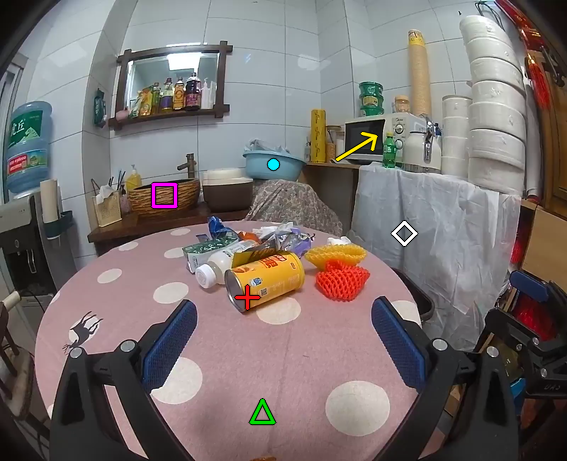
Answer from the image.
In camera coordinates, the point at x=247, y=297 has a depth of 0.291 m.
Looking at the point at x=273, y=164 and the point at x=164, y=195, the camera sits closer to the point at x=164, y=195.
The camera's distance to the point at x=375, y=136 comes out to 0.935 m.
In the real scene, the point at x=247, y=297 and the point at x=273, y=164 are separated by 0.873 m, point to point.
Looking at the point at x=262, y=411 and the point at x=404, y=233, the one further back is the point at x=404, y=233.
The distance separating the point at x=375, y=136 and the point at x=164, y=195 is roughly 1.030 m.
